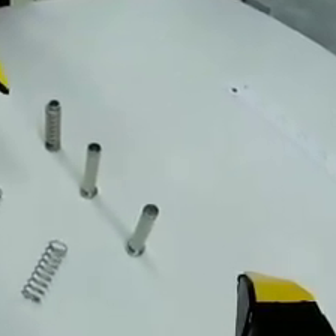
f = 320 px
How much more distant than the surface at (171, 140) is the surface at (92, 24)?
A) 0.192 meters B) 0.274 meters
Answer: A)
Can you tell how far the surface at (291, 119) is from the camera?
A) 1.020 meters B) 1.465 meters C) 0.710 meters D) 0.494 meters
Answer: D)
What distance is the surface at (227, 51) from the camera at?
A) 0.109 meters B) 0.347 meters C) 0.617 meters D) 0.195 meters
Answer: C)
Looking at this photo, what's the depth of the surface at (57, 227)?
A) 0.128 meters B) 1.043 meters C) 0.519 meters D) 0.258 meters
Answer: D)
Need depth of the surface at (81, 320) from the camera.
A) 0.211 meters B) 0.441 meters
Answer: A)
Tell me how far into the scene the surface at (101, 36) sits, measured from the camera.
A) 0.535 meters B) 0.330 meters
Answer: A)
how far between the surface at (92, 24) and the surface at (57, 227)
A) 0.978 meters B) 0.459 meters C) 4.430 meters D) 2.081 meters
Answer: B)
